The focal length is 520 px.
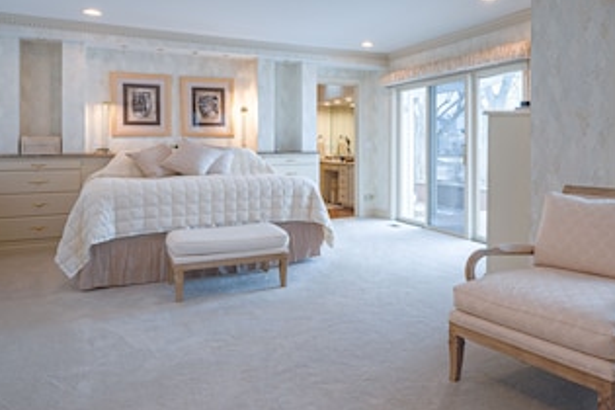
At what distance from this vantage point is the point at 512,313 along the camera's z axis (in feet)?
7.07

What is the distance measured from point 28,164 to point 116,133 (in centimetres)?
119

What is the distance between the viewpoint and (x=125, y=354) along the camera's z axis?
10.6 ft

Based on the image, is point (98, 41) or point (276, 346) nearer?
point (276, 346)

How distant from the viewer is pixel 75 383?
2882 mm

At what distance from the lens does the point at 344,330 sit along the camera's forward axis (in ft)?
11.1

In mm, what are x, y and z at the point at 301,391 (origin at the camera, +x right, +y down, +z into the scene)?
(-1, 891, 2594)

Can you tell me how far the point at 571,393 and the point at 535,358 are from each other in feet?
1.60

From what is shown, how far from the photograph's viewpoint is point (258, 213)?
514 cm

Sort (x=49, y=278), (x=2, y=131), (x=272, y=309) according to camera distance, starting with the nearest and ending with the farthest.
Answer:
(x=272, y=309), (x=49, y=278), (x=2, y=131)

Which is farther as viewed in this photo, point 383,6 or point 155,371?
point 383,6

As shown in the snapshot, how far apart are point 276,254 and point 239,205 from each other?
807mm

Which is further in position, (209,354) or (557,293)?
(209,354)

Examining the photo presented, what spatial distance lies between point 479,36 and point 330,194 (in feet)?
16.2

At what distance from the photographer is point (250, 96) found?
779 cm

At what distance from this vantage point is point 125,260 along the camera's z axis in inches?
187

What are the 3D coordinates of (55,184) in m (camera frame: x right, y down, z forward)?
(-2.77, -0.26, 6.55)

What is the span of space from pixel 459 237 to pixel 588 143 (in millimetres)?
3566

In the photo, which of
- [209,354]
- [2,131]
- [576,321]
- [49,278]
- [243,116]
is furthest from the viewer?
[243,116]

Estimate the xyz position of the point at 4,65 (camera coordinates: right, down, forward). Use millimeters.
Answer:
(-3314, -1607, 6521)

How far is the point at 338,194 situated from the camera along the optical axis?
9.78m

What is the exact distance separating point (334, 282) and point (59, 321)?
200cm

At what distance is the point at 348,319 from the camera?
361 cm
